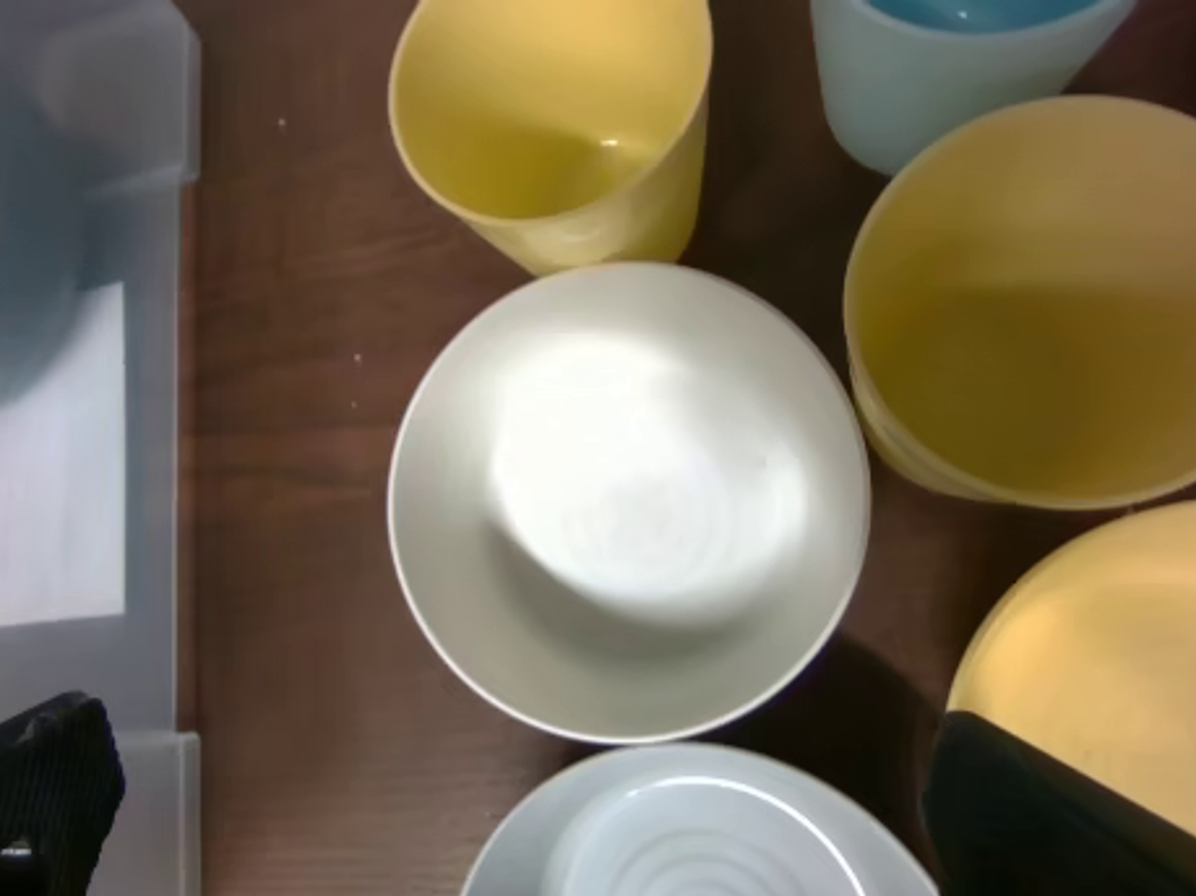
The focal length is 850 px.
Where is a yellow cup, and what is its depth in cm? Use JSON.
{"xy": [548, 89], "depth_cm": 24.2}
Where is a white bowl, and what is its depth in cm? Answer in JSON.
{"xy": [629, 477], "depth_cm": 25.2}
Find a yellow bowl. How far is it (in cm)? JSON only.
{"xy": [1155, 662], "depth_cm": 20.6}
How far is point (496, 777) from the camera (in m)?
0.253
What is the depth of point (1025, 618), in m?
0.204
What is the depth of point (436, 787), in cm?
25.8
